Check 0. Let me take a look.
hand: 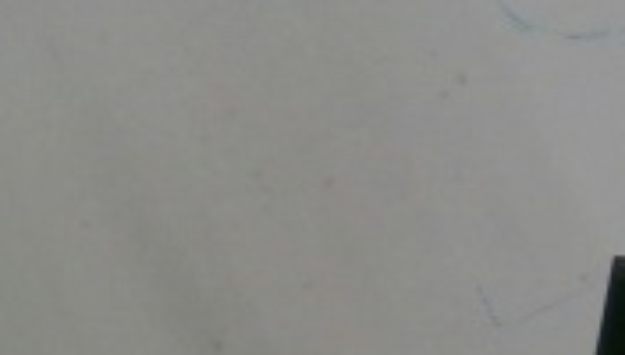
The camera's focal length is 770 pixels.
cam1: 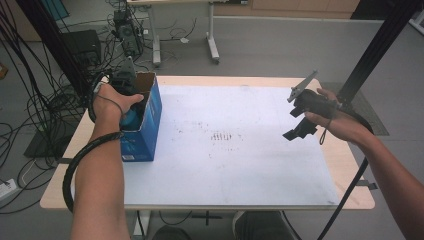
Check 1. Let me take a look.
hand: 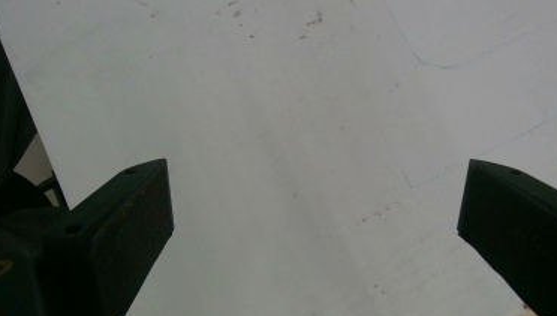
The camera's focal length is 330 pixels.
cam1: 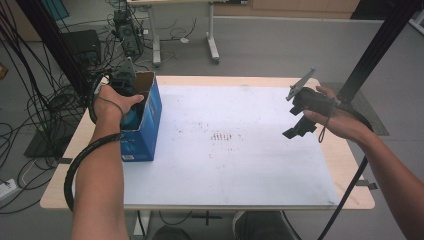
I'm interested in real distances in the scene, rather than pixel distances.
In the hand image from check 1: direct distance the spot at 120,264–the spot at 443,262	25.1 cm
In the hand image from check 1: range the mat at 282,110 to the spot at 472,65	16.1 cm
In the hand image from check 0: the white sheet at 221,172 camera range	25.6 cm
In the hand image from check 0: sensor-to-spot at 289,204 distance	25.8 cm
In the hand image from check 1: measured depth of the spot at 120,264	6.9 cm
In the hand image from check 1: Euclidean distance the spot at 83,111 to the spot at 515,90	35.0 cm
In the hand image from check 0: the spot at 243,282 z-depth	25.0 cm
